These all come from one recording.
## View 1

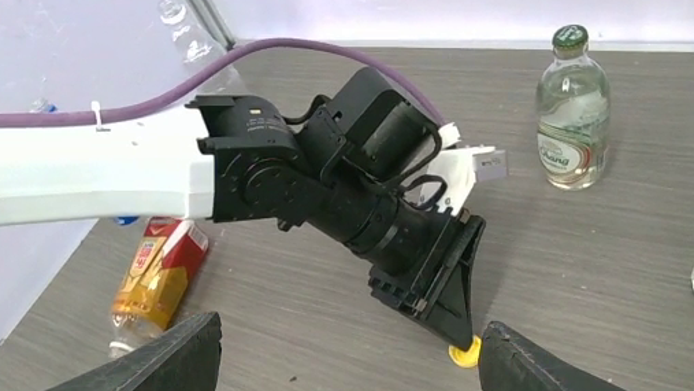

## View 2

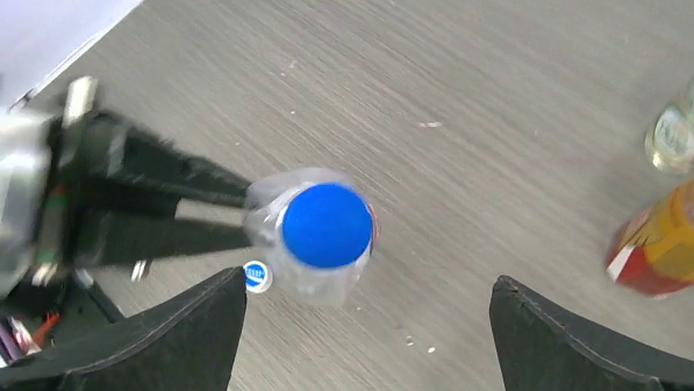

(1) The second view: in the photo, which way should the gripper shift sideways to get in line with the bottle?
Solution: right
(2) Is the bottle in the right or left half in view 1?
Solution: right
